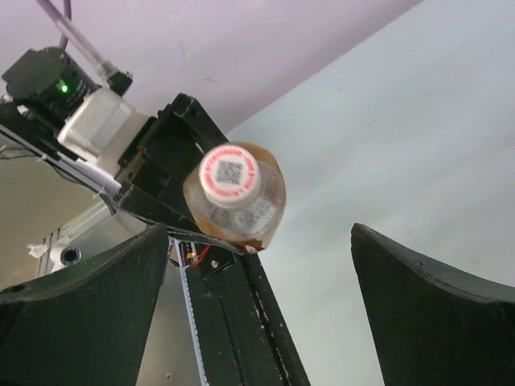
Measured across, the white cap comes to 3.1 centimetres.
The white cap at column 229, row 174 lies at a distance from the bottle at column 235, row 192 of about 1.0 centimetres.
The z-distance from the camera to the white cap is 16.1 centimetres.
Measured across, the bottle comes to 6.3 centimetres.
